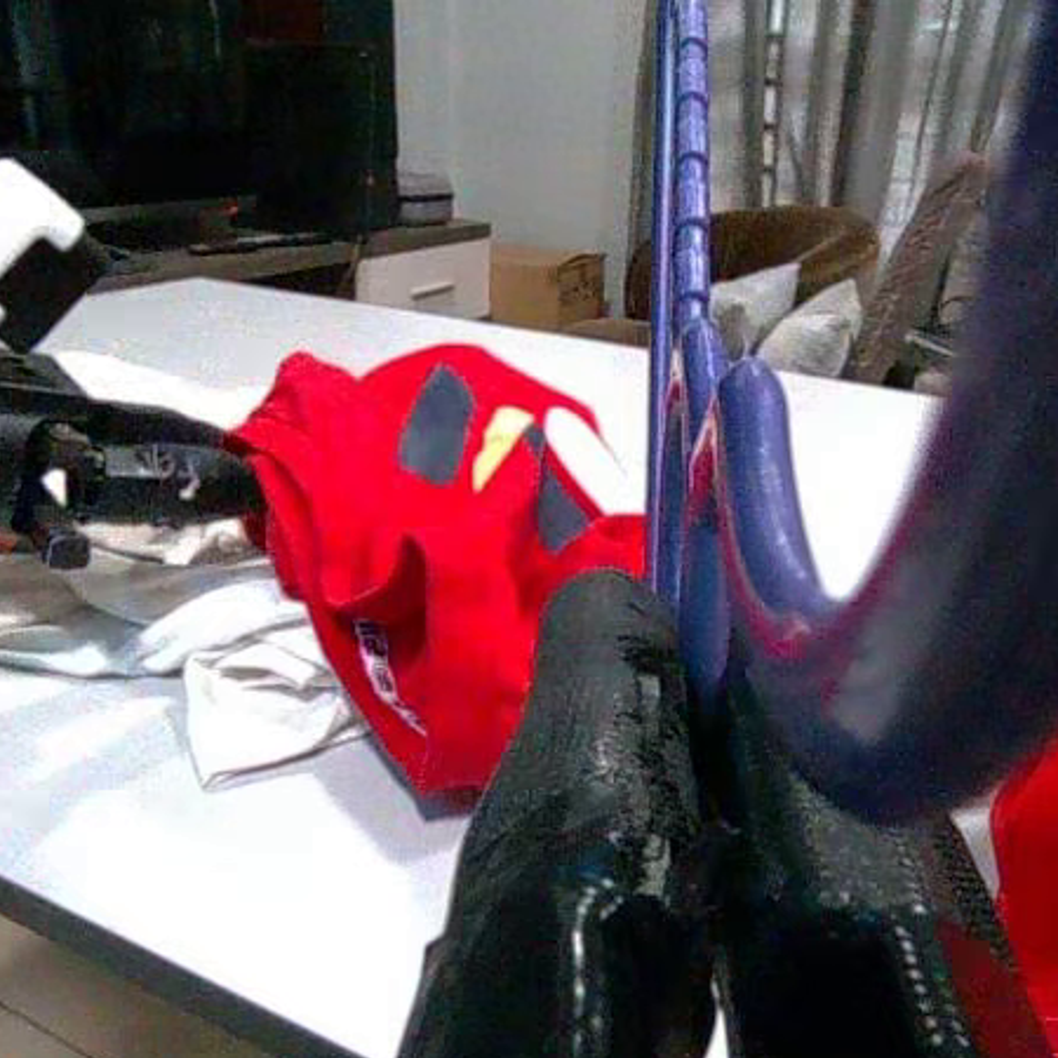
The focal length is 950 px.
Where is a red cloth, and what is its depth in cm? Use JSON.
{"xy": [422, 577], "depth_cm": 29.6}
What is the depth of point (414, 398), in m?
0.377
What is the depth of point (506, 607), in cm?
29.1
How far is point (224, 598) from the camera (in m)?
0.353
